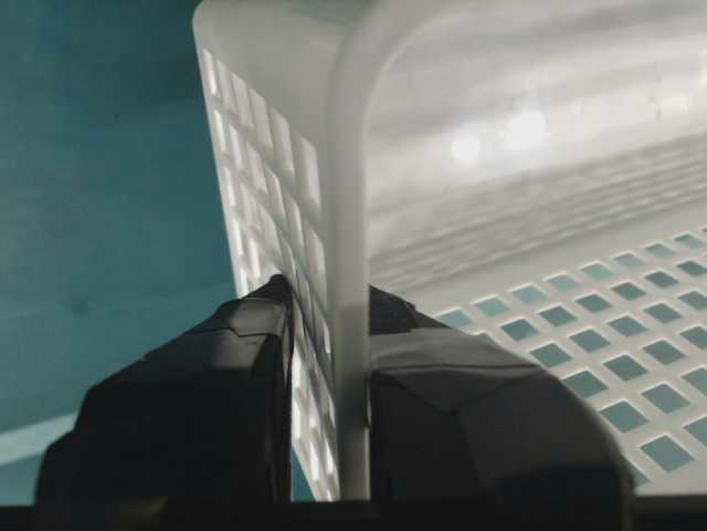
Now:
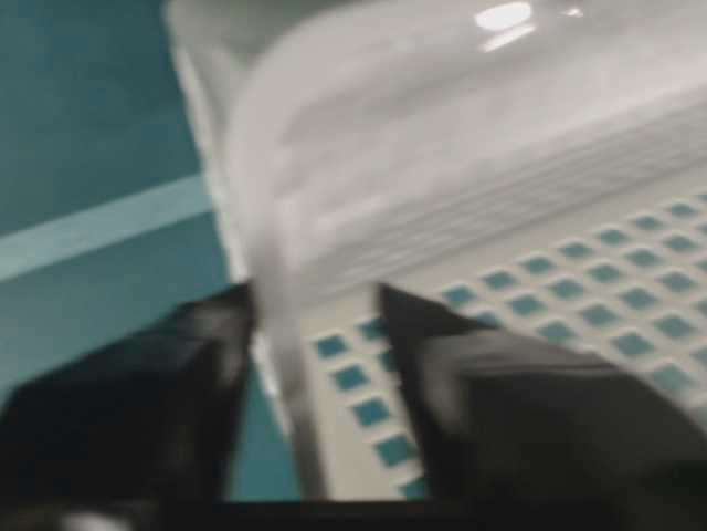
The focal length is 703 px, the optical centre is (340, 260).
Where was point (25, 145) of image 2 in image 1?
[111, 338]
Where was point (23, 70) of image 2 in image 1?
[119, 286]
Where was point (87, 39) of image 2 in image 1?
[169, 265]
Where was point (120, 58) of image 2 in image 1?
[191, 278]
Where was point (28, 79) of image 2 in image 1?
[121, 292]
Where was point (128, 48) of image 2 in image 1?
[197, 271]
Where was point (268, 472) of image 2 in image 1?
out of view
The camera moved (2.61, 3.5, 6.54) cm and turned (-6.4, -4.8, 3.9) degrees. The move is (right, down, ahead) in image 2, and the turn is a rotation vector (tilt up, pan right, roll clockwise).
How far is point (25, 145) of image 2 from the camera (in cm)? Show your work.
In image 1: (111, 338)
Lens distortion: small
Corrected for the turn = (111, 338) rotated by (6.4, 4.8, -3.9) degrees = (179, 271)
Shift in x = 179 − 25 = 154 px
Pixels from centre = 179 − 340 = -161 px
Depth = (focal length × move right − pixels from centre × move ahead) ÷ shift = (703 × 2.61 − (-161) × 6.54) ÷ 154 = (1834.83 − (-1052.94)) ÷ 154 = 2887.77 ÷ 154 = 18.8 cm
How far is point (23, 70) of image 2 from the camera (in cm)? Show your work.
In image 1: (119, 286)
Lens distortion: small
Corrected for the turn = (119, 286) rotated by (6.4, 4.8, -3.9) degrees = (182, 220)
Shift in x = 182 − 23 = 159 px
Pixels from centre = 182 − 340 = -158 px
Depth = (focal length × move right − pixels from centre × move ahead) ÷ shift = (703 × 2.61 − (-158) × 6.54) ÷ 159 = (1834.83 − (-1033.32)) ÷ 159 = 2868.15 ÷ 159 = 18.0 cm
